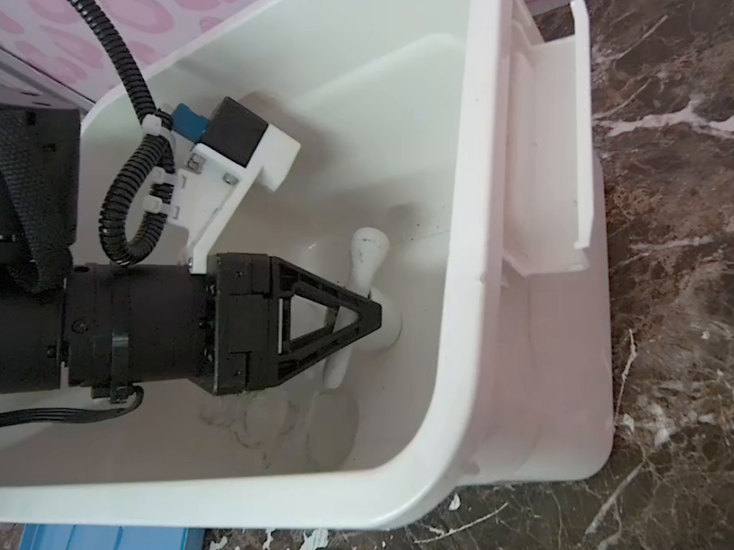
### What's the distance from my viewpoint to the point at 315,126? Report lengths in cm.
About 36.9 centimetres.

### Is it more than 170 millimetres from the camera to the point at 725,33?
Yes.

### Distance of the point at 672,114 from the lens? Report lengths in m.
About 0.305 metres.

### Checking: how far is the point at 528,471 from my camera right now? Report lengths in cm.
About 21.0 centimetres.

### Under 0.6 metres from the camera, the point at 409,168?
Yes.

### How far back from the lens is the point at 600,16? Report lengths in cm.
About 37.2 centimetres.

